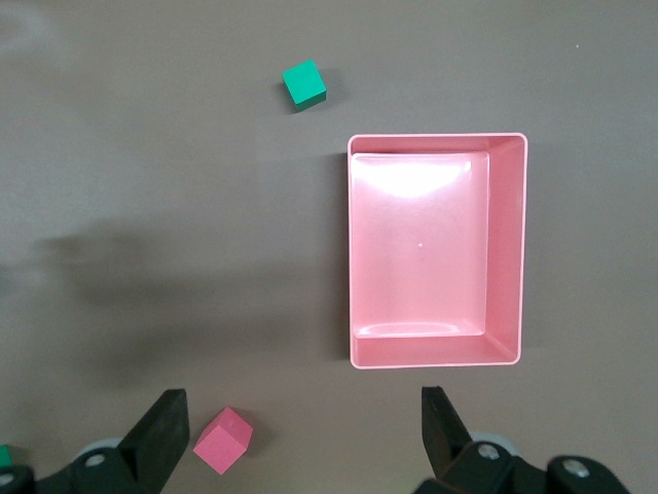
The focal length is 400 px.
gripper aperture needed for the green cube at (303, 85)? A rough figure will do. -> 5 cm
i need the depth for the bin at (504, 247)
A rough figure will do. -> 60 cm
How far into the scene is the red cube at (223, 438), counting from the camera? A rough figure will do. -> 61 cm
